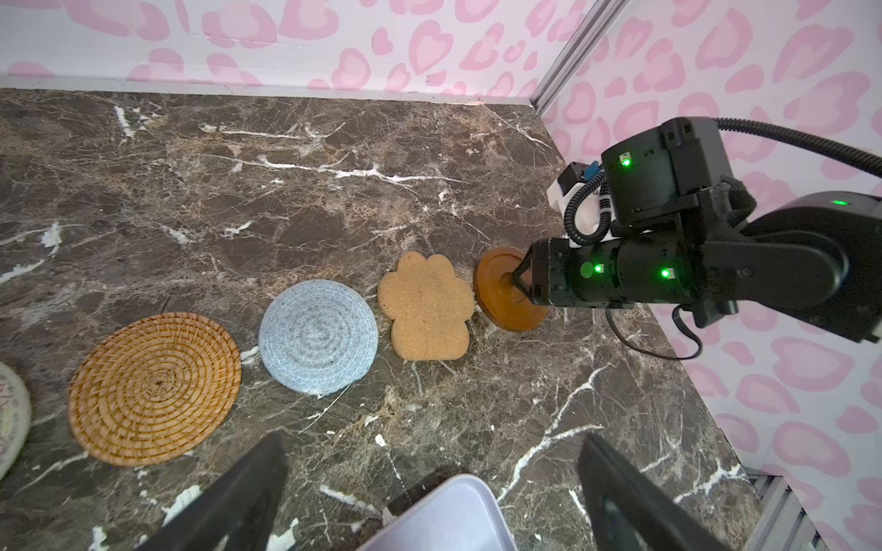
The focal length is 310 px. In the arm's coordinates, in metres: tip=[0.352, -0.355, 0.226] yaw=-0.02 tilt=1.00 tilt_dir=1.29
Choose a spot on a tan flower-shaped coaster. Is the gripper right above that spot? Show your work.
Tan flower-shaped coaster: pixel (424, 297)
Where the gripper would land: (335, 452)
Offset right in the image: about 0.078 m
Offset up in the image: about 0.145 m
Image right, in the arm's axes = (cos(yaw), sin(yaw)) = (cos(-0.02), sin(-0.02)) = (1.000, -0.020)
Image up, in the arm's axes = (-sin(yaw), cos(yaw)) = (0.020, 1.000)
Move = offset right * image right + offset up * image up = 0.078 * (1.000, -0.020) + 0.145 * (0.020, 1.000) = (0.081, 0.143) m
Target = tip + move = (0.352, -0.355) + (0.081, 0.143) = (0.433, -0.212) m
Distance to move = sqrt(0.081^2 + 0.143^2) = 0.164 m
Lined up (within 0.02 m)? 0.164 >= 0.02, so no
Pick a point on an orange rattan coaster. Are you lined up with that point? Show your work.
Orange rattan coaster: pixel (154, 385)
Where the gripper would land: (335, 452)
Offset right in the image: about -0.143 m
Offset up in the image: about 0.045 m
Image right, in the arm's axes = (cos(yaw), sin(yaw)) = (cos(-0.02), sin(-0.02)) = (1.000, -0.020)
Image up, in the arm's axes = (-sin(yaw), cos(yaw)) = (0.020, 1.000)
Move = offset right * image right + offset up * image up = -0.143 * (1.000, -0.020) + 0.045 * (0.020, 1.000) = (-0.142, 0.048) m
Target = tip + move = (0.352, -0.355) + (-0.142, 0.048) = (0.210, -0.307) m
Distance to move = sqrt((-0.142)^2 + 0.048^2) = 0.150 m
Lined up (within 0.02 m)? 0.150 >= 0.02, so no
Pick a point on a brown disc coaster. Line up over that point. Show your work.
Brown disc coaster: pixel (503, 303)
Where the gripper would land: (335, 452)
Offset right in the image: about 0.182 m
Offset up in the image: about 0.151 m
Image right, in the arm's axes = (cos(yaw), sin(yaw)) = (cos(-0.02), sin(-0.02)) = (1.000, -0.020)
Image up, in the arm's axes = (-sin(yaw), cos(yaw)) = (0.020, 1.000)
Move = offset right * image right + offset up * image up = 0.182 * (1.000, -0.020) + 0.151 * (0.020, 1.000) = (0.185, 0.147) m
Target = tip + move = (0.352, -0.355) + (0.185, 0.147) = (0.537, -0.208) m
Distance to move = sqrt(0.185^2 + 0.147^2) = 0.236 m
Already lined up (within 0.02 m)? 0.236 >= 0.02, so no
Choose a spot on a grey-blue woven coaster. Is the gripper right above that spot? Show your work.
Grey-blue woven coaster: pixel (317, 339)
Where the gripper would land: (335, 452)
Offset right in the image: about -0.030 m
Offset up in the image: about 0.089 m
Image right, in the arm's axes = (cos(yaw), sin(yaw)) = (cos(-0.02), sin(-0.02)) = (1.000, -0.020)
Image up, in the arm's axes = (-sin(yaw), cos(yaw)) = (0.020, 1.000)
Move = offset right * image right + offset up * image up = -0.030 * (1.000, -0.020) + 0.089 * (0.020, 1.000) = (-0.028, 0.090) m
Target = tip + move = (0.352, -0.355) + (-0.028, 0.090) = (0.324, -0.265) m
Distance to move = sqrt((-0.028)^2 + 0.090^2) = 0.094 m
Lined up (within 0.02 m)? 0.094 >= 0.02, so no
